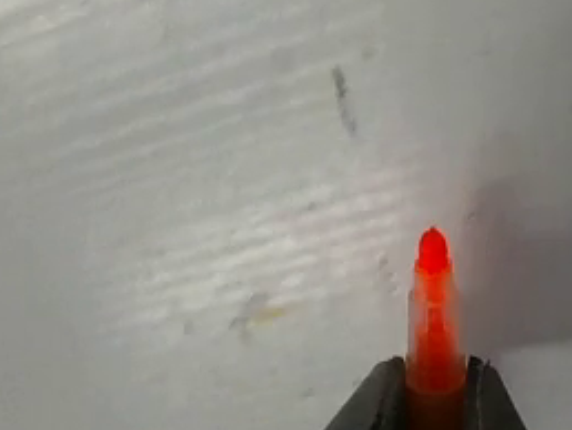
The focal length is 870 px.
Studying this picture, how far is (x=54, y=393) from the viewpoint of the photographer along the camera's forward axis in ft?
0.623

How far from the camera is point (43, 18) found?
0.506ft

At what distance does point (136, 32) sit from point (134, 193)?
0.029 m

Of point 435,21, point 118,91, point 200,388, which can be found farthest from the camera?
point 200,388

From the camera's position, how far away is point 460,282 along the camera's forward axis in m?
0.152

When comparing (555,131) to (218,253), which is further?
(218,253)

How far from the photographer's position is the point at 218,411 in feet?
0.591

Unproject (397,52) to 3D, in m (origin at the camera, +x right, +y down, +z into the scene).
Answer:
(0.018, -0.026, 0.138)

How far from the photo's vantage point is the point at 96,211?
16.8 centimetres

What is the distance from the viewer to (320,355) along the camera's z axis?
0.167 meters

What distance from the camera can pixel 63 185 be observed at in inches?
6.58

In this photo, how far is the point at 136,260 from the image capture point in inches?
6.67

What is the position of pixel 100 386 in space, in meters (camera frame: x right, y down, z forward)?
(-0.037, 0.035, 0.186)

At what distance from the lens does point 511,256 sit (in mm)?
147

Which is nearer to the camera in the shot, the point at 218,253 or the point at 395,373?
the point at 395,373

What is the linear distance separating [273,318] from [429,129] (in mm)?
48

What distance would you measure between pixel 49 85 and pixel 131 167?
19 millimetres

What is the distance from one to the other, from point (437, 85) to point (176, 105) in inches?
1.75

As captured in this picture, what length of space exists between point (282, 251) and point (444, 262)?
0.102 ft

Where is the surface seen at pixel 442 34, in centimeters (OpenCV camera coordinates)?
(2.4, -2.8, 13.5)

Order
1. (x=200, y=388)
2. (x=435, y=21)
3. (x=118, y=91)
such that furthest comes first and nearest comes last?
1. (x=200, y=388)
2. (x=118, y=91)
3. (x=435, y=21)

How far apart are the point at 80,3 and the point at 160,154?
27 mm
